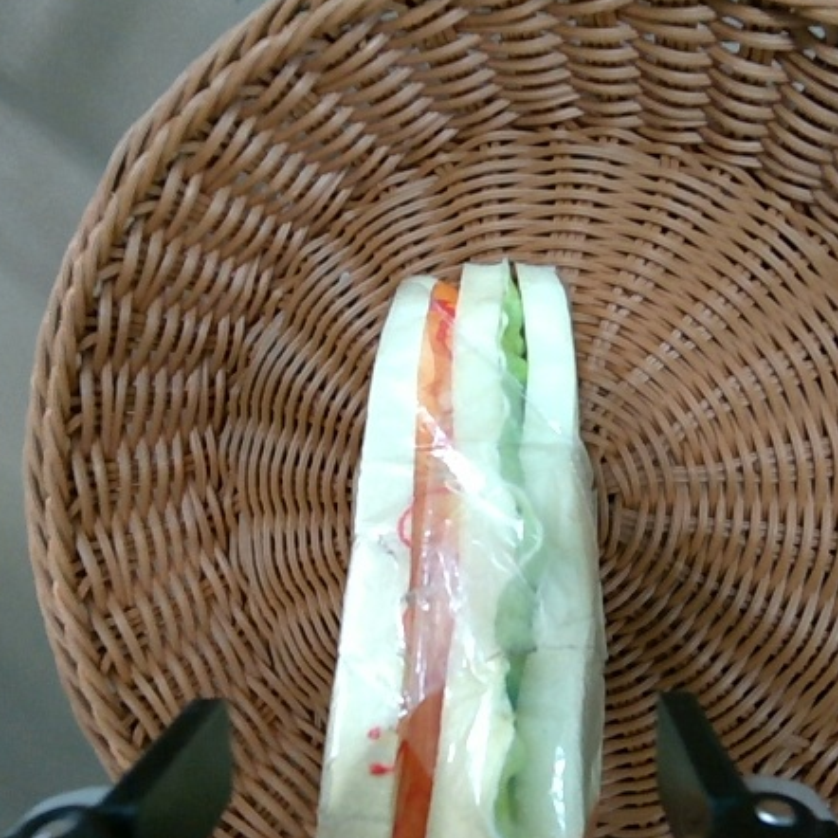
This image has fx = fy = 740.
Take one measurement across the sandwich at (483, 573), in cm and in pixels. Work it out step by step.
Actual span ~ 5.1 cm
Endpoints: (350, 569), (598, 578)
Apparent span = sqrt((598 - 350)**2 + (578 - 569)**2) = 248 px
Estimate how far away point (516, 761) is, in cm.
12.7
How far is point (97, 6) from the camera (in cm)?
25.8
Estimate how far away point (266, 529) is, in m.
0.247
